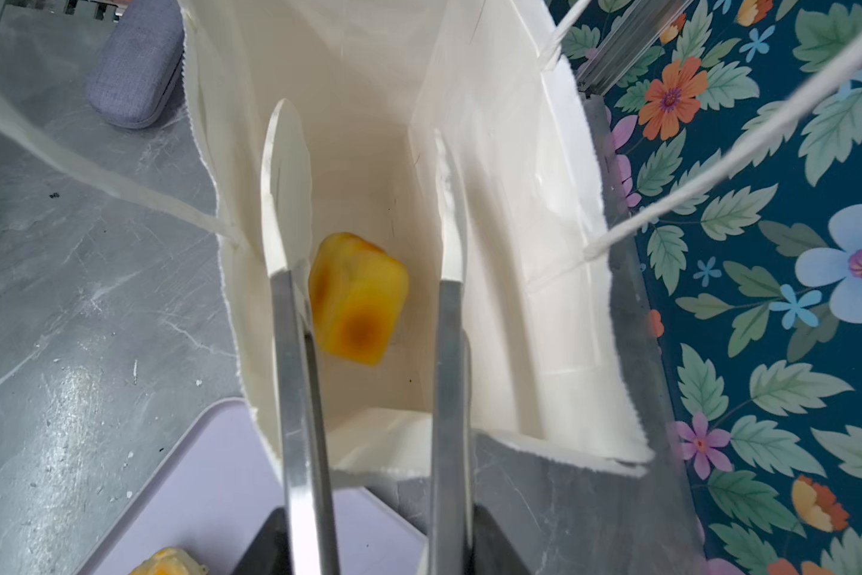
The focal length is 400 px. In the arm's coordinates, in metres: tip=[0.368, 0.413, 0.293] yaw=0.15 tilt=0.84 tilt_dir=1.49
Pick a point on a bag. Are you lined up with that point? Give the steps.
Bag: at (394, 56)
Going straight down, the gripper lands at: (292, 471)
Offset right in the picture: about 0.026 m
Offset up in the picture: about 0.206 m
Picture right, in the arm's axes = (cos(yaw), sin(yaw)) = (cos(0.15), sin(0.15)) = (0.989, 0.149)
Picture up, in the arm's axes = (-sin(yaw), cos(yaw)) = (-0.149, 0.989)
Move = offset right * picture right + offset up * picture up = 0.026 * (0.989, 0.149) + 0.206 * (-0.149, 0.989) = (-0.005, 0.208) m
New position = tip + move = (0.368, 0.413) + (-0.005, 0.208) = (0.363, 0.621) m
Length of the move = sqrt((-0.005)^2 + 0.208^2) = 0.208 m
Lined up (within 0.02 m)? 0.208 >= 0.02, so no
